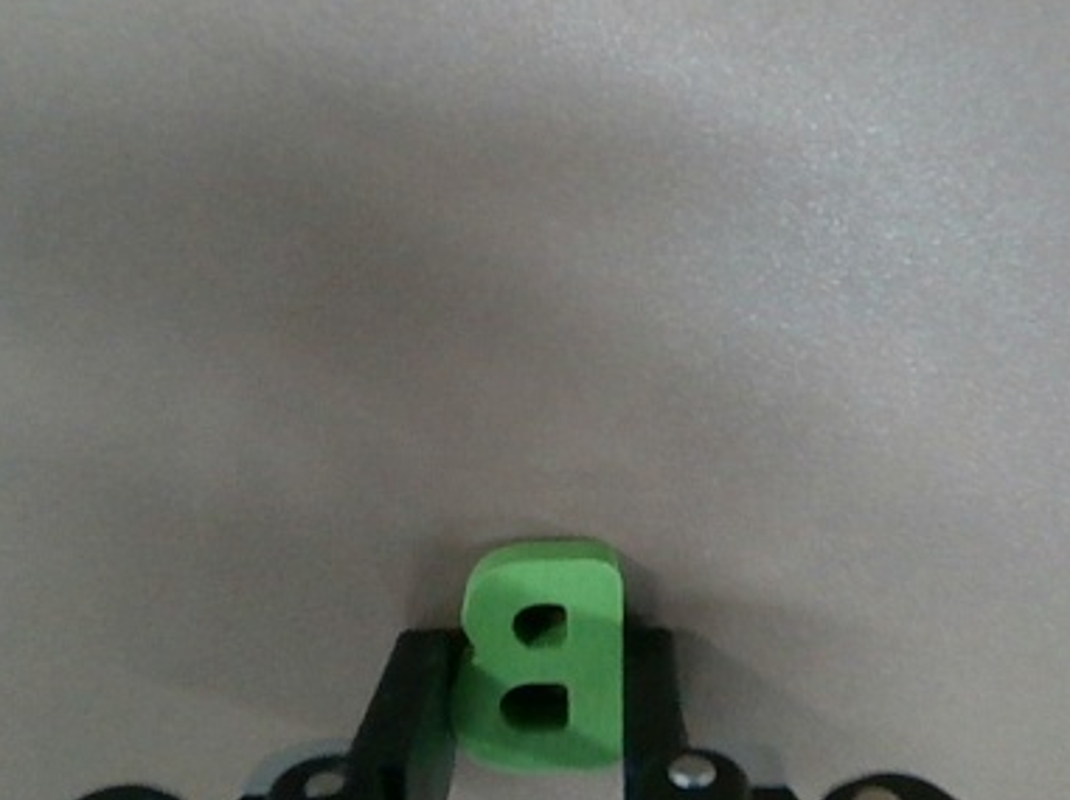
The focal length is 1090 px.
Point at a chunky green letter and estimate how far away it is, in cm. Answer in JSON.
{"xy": [540, 680], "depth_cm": 14.6}
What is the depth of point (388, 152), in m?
0.148
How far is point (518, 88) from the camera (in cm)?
14.8
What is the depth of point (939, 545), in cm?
15.8
